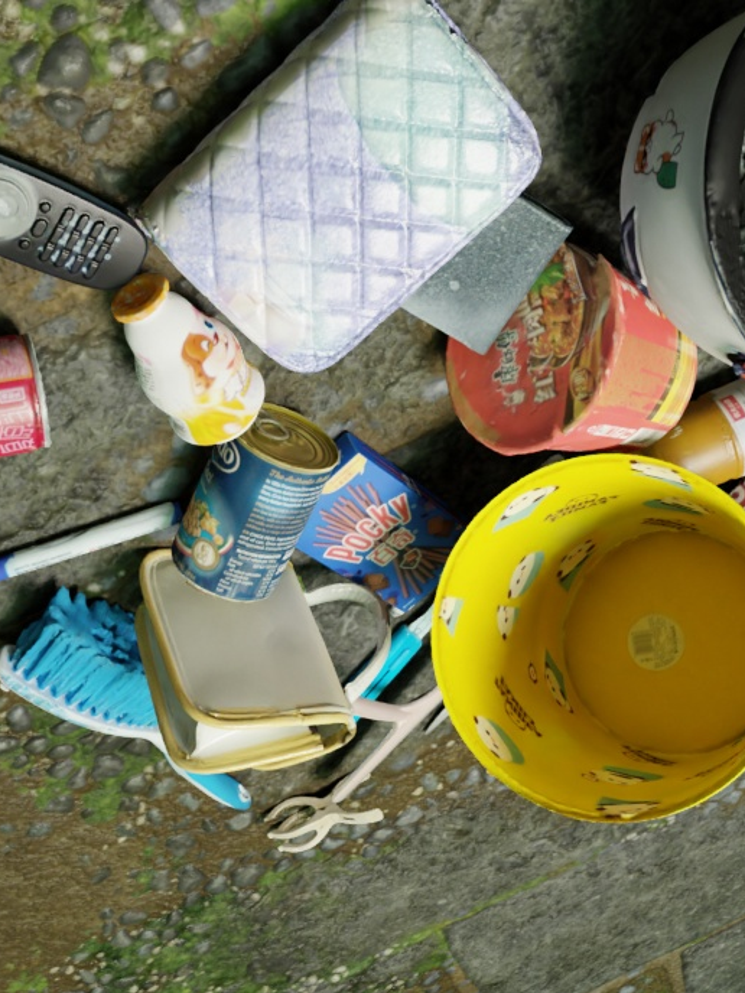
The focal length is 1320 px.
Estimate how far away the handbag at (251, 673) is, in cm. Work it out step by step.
Edges: (148, 681), (368, 683)
True size parallel to the image plane ≈ 14.9 cm
Apparent size = √((368 - 148)² + (683 - 681)²) = 220 px
Distance from the camera = focal length × true size / apparent size = 1320 × 14.9 / 220 = 89.4 cm
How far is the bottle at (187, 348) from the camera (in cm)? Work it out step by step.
Edges: (127, 283), (241, 434)
True size parallel to the image plane ≈ 11.0 cm
Apparent size = √((241 - 127)² + (434 - 283)²) = 189 px
Distance from the camera = focal length × true size / apparent size = 1320 × 11.0 / 189 = 76.8 cm
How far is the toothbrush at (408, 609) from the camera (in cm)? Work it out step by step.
Edges: (565, 456), (398, 623)
True size parallel to the image plane ≈ 17.9 cm
Apparent size = √((565 - 398)² + (623 - 456)²) = 236 px
Distance from the camera = focal length × true size / apparent size = 1320 × 17.9 / 236 = 100.1 cm
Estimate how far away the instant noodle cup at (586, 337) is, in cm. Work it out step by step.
Edges: (445, 350), (697, 350)
True size parallel to the image plane ≈ 16.0 cm
Apparent size = 697 - 445 = 252 px
Distance from the camera = focal length × true size / apparent size = 1320 × 16.0 / 252 = 83.8 cm
